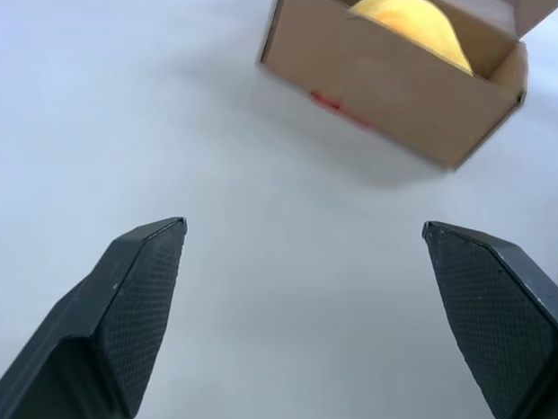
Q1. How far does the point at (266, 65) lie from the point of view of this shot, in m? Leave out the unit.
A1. 0.245

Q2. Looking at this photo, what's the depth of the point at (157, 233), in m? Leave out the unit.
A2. 0.082

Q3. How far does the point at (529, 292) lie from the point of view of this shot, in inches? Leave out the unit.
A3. 2.4

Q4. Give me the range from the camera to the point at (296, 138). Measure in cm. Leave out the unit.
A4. 21.9

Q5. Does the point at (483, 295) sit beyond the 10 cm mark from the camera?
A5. no

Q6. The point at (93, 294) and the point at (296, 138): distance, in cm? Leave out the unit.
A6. 17.4

